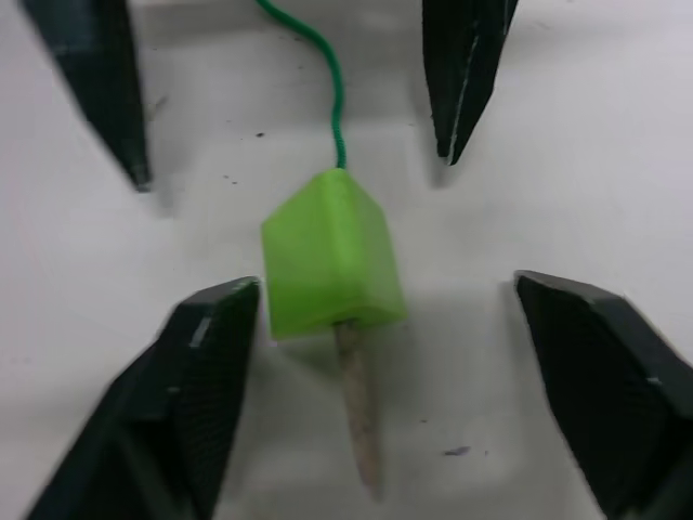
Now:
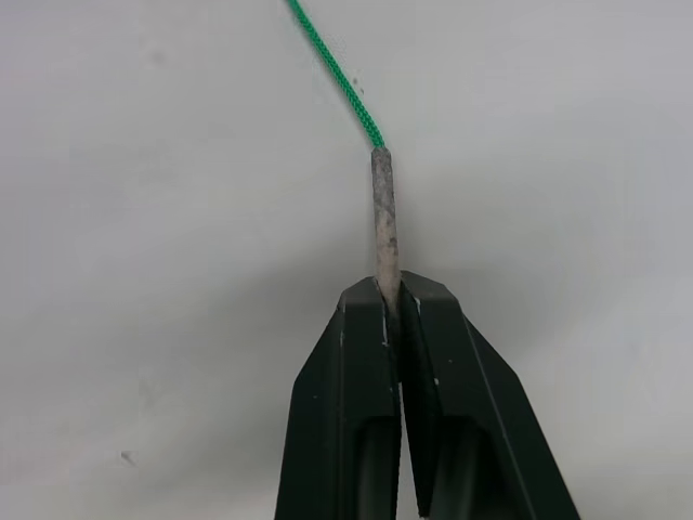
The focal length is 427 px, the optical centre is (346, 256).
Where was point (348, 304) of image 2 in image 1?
on the gripper
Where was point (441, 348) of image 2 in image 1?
on the gripper
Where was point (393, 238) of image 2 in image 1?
moved
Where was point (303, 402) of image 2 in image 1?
on the gripper
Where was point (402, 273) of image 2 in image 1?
moved
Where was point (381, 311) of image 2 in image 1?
on the gripper
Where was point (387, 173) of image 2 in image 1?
moved
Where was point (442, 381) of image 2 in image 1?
on the gripper
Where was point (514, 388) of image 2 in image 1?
on the gripper
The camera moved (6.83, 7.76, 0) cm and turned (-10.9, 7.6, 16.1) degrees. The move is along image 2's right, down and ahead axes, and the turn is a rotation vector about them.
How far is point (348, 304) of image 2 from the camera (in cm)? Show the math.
Match in image 1: it moves with the camera, so can't triangulate
Depth by eye: about 7.6 cm
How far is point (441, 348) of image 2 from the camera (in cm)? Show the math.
Match in image 1: it moves with the camera, so can't triangulate
Depth by eye: about 6.8 cm
